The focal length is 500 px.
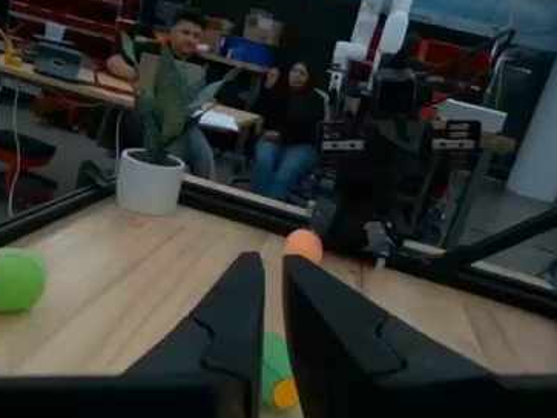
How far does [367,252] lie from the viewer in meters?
0.759

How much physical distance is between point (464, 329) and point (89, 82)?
206.7 cm

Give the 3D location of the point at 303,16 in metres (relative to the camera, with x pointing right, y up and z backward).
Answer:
(0.212, 1.741, -4.475)

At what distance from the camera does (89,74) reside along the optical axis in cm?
228.5

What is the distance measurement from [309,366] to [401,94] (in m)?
0.548

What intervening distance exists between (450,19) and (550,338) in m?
4.722

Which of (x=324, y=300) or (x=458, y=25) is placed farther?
(x=458, y=25)

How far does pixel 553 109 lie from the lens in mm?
4796

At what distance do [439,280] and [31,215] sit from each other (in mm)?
572

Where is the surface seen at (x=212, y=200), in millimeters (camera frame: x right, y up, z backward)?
(-109, 14, -800)

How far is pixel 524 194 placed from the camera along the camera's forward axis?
4958 mm

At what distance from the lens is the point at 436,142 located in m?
0.589

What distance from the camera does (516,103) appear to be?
485.6 cm

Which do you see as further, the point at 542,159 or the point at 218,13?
the point at 542,159

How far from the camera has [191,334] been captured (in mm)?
69

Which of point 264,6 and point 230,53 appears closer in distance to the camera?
point 230,53

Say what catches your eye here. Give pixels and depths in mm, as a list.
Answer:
- peach-coloured ball (303, 240): 665 mm

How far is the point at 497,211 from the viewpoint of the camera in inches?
171.00
